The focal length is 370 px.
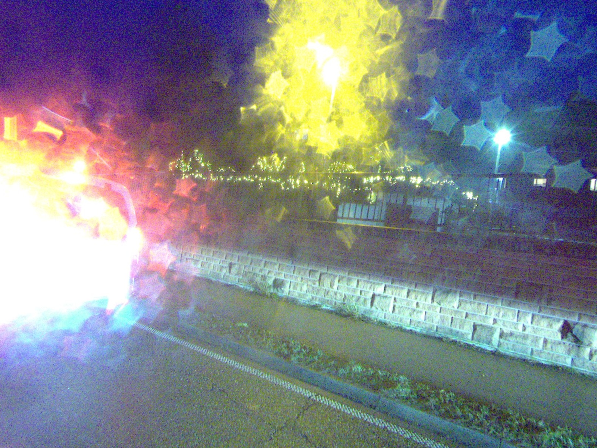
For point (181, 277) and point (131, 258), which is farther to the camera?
point (181, 277)

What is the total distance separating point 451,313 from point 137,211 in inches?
197

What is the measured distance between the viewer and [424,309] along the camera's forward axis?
6301mm

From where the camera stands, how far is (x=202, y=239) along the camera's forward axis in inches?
362

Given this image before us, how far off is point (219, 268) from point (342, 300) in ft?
10.7

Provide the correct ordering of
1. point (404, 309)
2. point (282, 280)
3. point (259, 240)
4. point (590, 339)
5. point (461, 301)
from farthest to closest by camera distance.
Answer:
point (259, 240) → point (282, 280) → point (404, 309) → point (461, 301) → point (590, 339)

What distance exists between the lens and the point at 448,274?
6.18 m

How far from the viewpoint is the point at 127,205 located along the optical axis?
4.45 meters

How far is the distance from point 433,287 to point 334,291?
1839mm

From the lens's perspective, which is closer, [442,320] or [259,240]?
[442,320]

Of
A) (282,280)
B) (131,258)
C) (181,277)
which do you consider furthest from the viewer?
(181,277)

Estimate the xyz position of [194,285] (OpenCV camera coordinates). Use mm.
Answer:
(-2544, 1439, 8946)

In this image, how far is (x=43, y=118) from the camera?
3570 millimetres

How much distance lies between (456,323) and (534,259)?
4.93 feet

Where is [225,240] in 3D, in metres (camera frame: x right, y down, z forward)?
(-1.75, 0.39, 8.81)

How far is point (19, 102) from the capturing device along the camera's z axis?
327 cm

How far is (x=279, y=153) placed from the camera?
70.2ft

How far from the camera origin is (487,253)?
5901 mm

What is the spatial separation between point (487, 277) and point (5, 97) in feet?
21.2

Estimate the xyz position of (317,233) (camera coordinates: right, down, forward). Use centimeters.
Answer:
(39, 19, 755)

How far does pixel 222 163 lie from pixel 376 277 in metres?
16.8

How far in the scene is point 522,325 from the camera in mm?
5552
